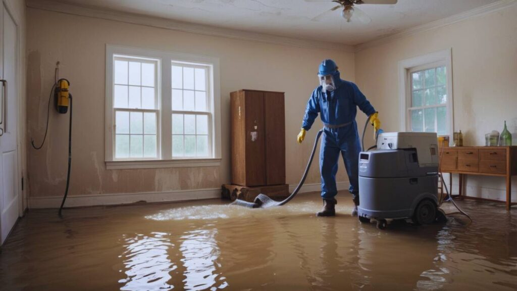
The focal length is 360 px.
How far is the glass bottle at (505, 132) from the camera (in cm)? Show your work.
Opposite edges: (505, 120), (505, 146)
Real size ≈ 33.2 cm
Apparent size = 146 - 120 = 26 px
Distance from the camera = focal length · real size / apparent size = 360 · 33.2 / 26 = 459.7 cm
